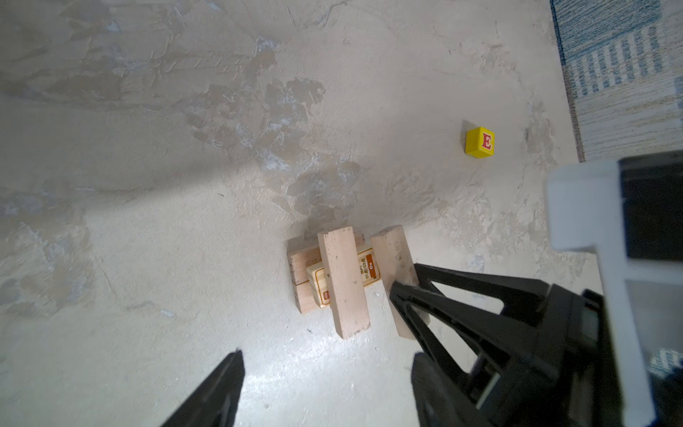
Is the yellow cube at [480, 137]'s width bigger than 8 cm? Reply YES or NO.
NO
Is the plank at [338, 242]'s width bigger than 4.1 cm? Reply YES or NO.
NO
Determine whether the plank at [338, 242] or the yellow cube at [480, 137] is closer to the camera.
the plank
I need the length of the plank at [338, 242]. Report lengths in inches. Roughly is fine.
about 3 in
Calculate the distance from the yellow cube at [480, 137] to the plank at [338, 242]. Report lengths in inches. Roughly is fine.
about 10 in
